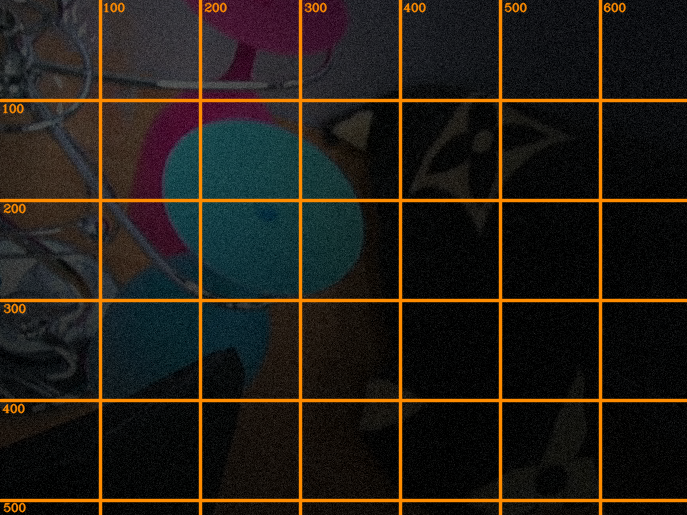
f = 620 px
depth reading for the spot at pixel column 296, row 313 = 0.592 metres
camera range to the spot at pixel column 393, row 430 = 0.486 metres
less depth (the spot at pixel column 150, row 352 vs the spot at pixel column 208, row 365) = The spot at pixel column 208, row 365
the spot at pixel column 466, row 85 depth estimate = 0.618 metres
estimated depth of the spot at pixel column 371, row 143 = 0.644 metres
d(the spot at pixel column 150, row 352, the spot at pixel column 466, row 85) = 0.450 metres
